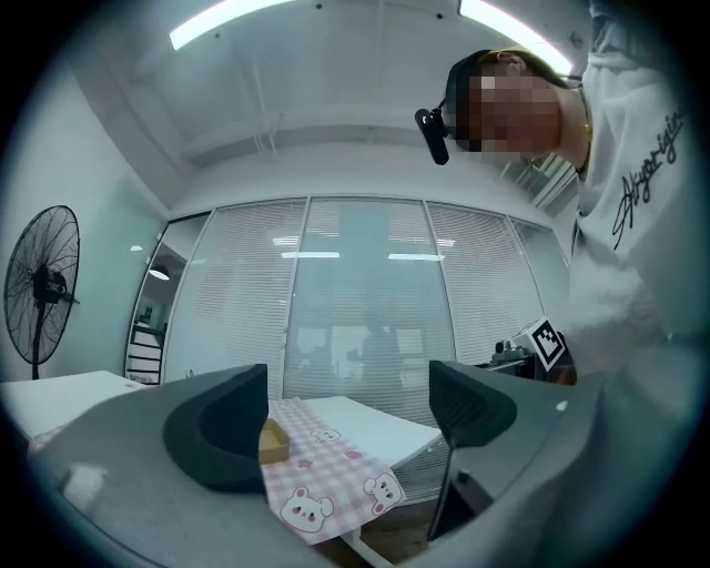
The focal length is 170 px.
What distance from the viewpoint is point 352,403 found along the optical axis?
0.735 metres

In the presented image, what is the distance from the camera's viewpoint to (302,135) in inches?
70.15

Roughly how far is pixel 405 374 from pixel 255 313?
3.458 ft

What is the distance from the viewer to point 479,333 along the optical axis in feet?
3.314

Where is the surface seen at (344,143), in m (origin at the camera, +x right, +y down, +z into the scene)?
(-0.138, -1.898, 1.880)

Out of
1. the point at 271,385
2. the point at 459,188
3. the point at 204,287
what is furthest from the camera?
the point at 459,188

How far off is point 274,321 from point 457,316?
1248 mm

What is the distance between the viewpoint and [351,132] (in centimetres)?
179.7

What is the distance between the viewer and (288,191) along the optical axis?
4.940 ft

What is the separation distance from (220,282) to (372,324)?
1.224 meters

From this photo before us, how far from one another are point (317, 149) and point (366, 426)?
2685 mm

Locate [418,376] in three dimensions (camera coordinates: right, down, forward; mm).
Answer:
(391, 569, 911)

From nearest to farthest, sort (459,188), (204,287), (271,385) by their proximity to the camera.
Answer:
(271,385) → (204,287) → (459,188)

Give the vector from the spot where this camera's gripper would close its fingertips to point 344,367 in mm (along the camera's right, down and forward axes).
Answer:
(-68, 447, 822)

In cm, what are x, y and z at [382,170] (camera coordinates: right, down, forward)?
(30.7, -126.8, 165.2)

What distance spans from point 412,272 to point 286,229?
3.534 ft

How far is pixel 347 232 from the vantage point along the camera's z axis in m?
1.313

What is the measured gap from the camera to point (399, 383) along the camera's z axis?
2.946 feet

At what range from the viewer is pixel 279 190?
1.516m

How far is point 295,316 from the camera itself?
1.046 metres

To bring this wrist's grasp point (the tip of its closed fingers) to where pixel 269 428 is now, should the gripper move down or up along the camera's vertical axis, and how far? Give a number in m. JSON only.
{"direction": "down", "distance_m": 0.378}

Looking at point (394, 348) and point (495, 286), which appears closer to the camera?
point (394, 348)

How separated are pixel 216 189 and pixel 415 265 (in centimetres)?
245.3

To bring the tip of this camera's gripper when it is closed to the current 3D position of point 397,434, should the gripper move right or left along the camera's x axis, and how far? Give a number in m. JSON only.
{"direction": "right", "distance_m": 0.126}

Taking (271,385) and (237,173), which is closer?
(271,385)

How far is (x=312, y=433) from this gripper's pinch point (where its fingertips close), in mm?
530
